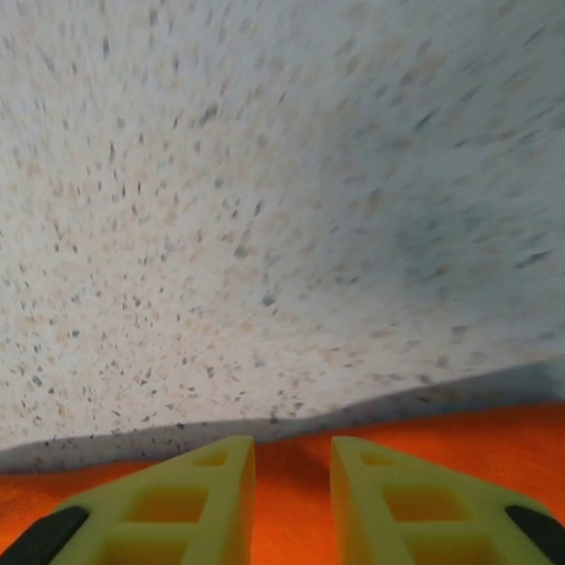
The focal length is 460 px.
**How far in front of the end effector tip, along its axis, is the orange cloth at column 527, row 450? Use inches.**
Still 0.6in.

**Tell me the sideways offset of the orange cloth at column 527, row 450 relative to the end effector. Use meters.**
Looks like 0.058m right.

